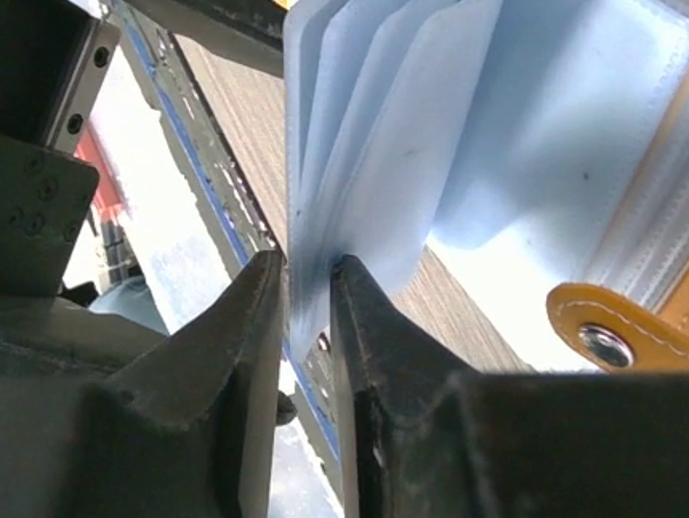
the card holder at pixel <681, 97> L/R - right
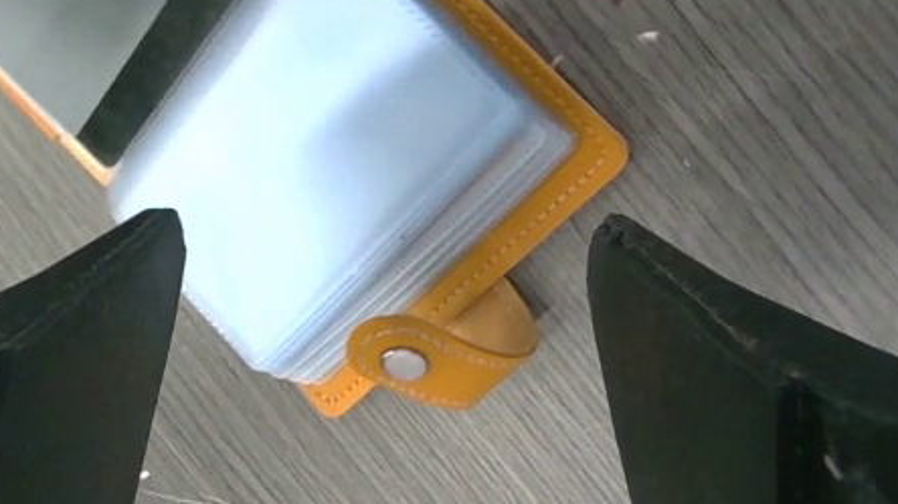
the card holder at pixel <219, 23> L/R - left
